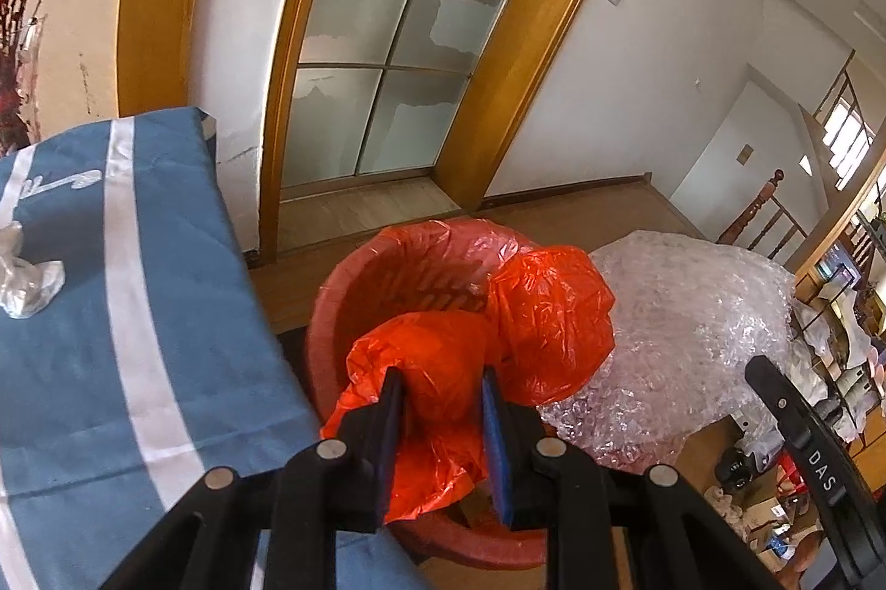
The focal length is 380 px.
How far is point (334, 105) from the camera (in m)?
1.179
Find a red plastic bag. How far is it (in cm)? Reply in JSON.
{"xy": [550, 303], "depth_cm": 14.0}
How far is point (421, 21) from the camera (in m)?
1.091
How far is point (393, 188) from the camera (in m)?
1.646
